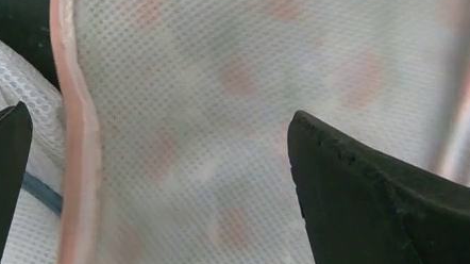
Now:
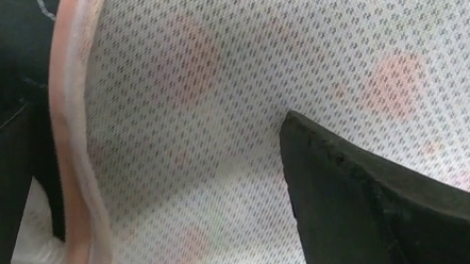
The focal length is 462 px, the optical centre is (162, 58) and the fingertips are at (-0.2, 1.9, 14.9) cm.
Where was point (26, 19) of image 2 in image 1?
out of view
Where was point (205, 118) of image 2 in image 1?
[159, 39]
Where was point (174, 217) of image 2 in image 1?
[148, 125]
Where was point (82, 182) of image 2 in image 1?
[76, 85]
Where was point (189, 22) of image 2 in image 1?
out of view
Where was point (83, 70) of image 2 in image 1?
out of view
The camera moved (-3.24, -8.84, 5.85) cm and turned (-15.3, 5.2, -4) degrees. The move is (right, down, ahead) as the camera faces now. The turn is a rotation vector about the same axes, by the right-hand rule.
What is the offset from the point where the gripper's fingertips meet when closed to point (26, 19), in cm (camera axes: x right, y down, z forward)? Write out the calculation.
In image 1: out of view, so can't triangulate
Depth by eye ~ 14.9 cm
Right of the camera = (x - centre x) * depth / focal length = (26 - 162) * 14.9 / 462 = -4.4 cm
Down from the camera = (y - centre y) * depth / focal length = (19 - 58) * 14.9 / 462 = -1.3 cm
From the fingertips = (right, down, depth) - fingertips = (-4.4, -1.3, 14.9) - (-0.2, 1.9, 14.9) = (-4.2, -3.2, 0.0) cm
Between the fingers? no
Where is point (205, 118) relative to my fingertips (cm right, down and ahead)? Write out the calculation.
In image 1: (159, 39)
Lens distortion: small
Corrected for the turn = (159, 39) rotated by (15.3, -5.2, 4) degrees = (121, -91)
Disparity in y = -91 - 118 = -209 px
Pixels from centre = -91 - 58 = -149 px
Depth = (focal length * move down - pixels from centre * move ahead) / disparity = (462 * (-8.84) - (-149) * 5.85) / (-209) = (-4084.08 - (-871.65)) / (-209) = -3212.43 / (-209) = 15.4 cm
Right of the camera = (x - centre x) * depth / focal length = (205 - 162) * 15.4 / 462 = 1.4 cm
Down from the camera = (y - centre y) * depth / focal length = (118 - 58) * 15.4 / 462 = 2.0 cm
From the fingertips = (right, down, depth) - fingertips = (1.4, 2.0, 15.4) - (-0.2, 1.9, 14.9) = (1.6, 0.1, 0.5) cm
Between the fingers? yes
